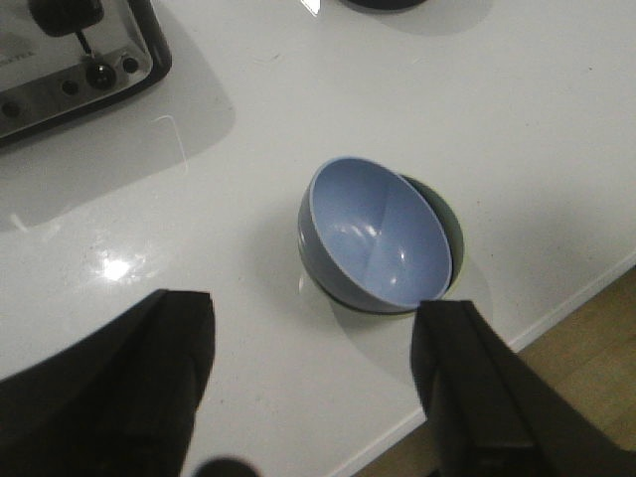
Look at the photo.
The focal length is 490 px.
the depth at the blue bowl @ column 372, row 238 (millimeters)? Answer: Roughly 436 mm
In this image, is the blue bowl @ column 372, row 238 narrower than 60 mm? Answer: Nope
